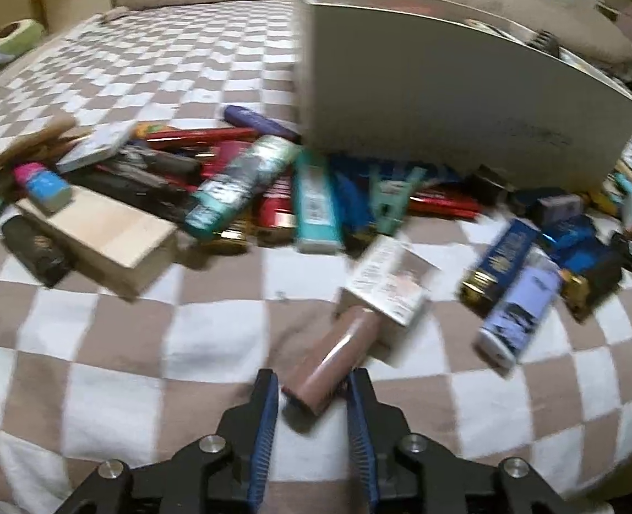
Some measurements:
lens-to-spot at pixel (202, 378) distance = 11.3 centimetres
the spot at pixel (60, 467) z distance from camera = 7.7 centimetres
camera depth of the spot at pixel (352, 80) = 17.9 centimetres
